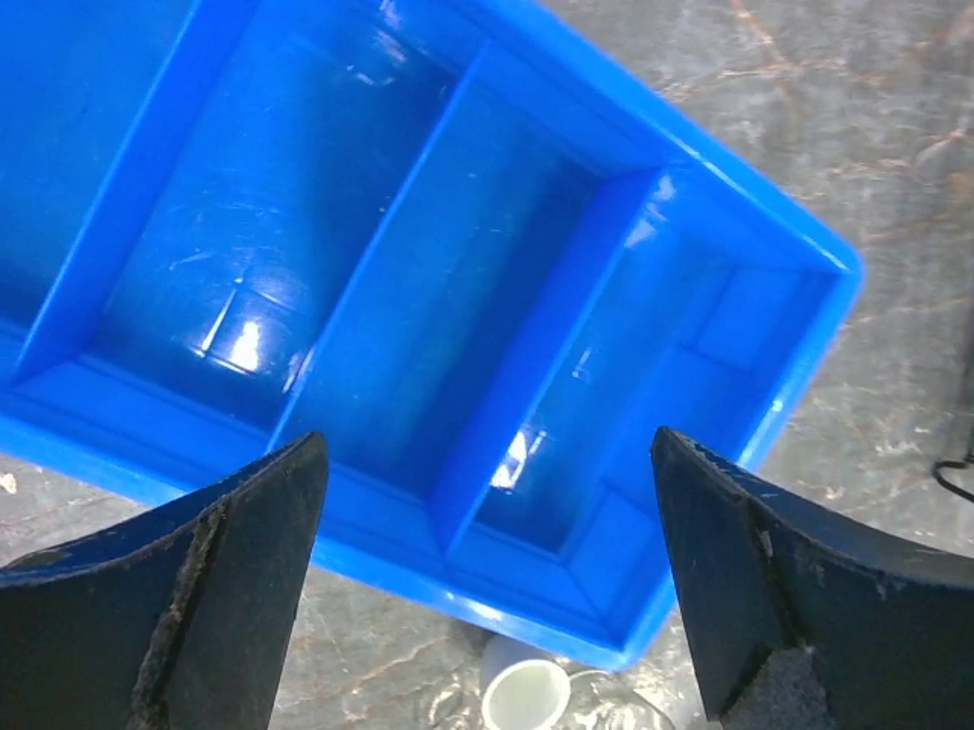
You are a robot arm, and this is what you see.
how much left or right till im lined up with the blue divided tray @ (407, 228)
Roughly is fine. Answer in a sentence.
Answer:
Laterally, the blue divided tray @ (407, 228) lies away from the gripper tips by 38 mm left.
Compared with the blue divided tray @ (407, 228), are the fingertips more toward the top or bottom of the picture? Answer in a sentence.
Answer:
The fingertips are nearer the bottom of the picture than the blue divided tray @ (407, 228).
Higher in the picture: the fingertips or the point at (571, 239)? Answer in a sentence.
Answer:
The point at (571, 239) is higher in the picture.
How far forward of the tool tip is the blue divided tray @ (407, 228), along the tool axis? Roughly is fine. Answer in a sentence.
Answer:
Depth-wise, along the approach, the blue divided tray @ (407, 228) lies in front of the fingers by 141 mm.
